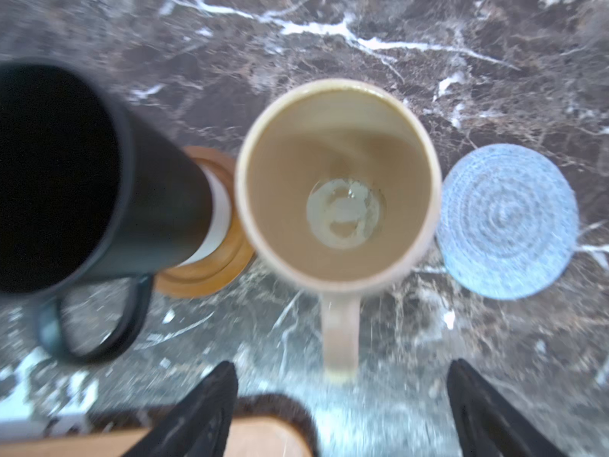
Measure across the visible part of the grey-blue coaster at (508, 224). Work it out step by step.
Actual span ≈ 10.9 cm
Edges: (497, 299), (519, 146)
Span in pixels = √((519 − 497)² + (299 − 146)²) = 155 px
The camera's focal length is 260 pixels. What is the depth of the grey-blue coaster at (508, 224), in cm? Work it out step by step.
Depth = focal length × actual span ÷ span in pixels = 260 × 10.9 ÷ 155 = 18.3 cm
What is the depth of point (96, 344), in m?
0.203
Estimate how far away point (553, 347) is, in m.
0.188
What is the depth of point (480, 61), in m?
0.208
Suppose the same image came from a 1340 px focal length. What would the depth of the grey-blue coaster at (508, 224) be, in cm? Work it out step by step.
Depth = focal length × actual span ÷ span in pixels = 1340 × 10.9 ÷ 155 = 94.2 cm
